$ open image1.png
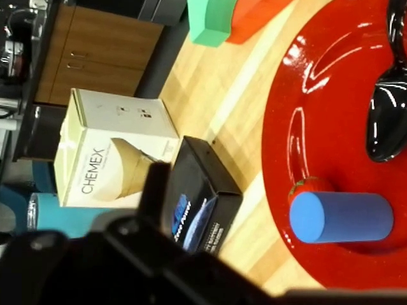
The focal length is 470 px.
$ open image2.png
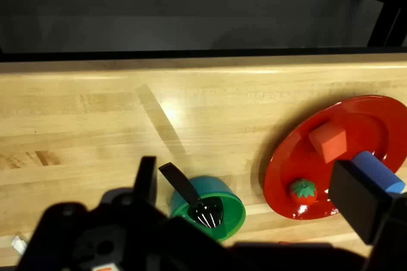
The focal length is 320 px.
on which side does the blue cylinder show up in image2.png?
right
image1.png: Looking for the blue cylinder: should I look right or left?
right
